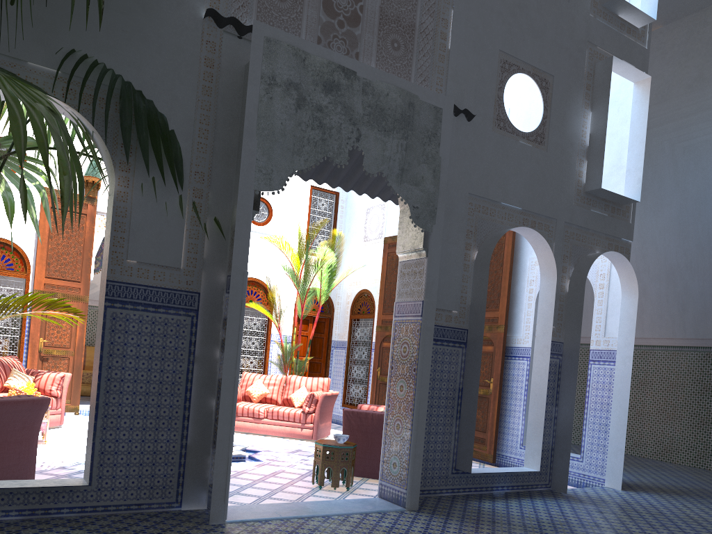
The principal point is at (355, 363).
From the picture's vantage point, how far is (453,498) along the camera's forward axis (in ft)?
12.9

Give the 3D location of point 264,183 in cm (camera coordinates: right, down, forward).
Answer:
(-44, -87, 294)

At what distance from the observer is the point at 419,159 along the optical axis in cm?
342

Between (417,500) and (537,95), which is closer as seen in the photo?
(417,500)

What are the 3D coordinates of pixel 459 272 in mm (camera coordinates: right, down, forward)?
(680, -595, 3985)

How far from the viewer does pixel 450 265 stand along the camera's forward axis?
3.94m

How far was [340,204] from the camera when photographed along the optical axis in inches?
346

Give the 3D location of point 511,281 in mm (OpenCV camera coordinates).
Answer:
(1510, -797, 5919)

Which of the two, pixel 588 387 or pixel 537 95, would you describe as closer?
pixel 588 387

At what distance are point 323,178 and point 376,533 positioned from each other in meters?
2.44

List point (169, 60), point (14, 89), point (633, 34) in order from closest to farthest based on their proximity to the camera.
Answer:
point (14, 89) → point (169, 60) → point (633, 34)

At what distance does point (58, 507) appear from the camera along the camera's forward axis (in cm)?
279

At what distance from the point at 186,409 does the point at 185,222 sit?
94 centimetres

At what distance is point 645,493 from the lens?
15.6 feet

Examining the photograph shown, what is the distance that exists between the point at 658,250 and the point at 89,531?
22.6 feet

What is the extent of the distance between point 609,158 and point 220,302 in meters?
3.79

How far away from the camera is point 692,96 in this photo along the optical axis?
6.98 meters

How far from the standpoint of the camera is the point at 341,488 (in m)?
4.37

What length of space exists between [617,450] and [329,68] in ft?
11.7

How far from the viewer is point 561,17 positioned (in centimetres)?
437

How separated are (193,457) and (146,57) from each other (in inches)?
77.0

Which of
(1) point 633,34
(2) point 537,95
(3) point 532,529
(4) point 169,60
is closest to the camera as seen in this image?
(4) point 169,60

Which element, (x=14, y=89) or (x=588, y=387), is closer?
(x=14, y=89)
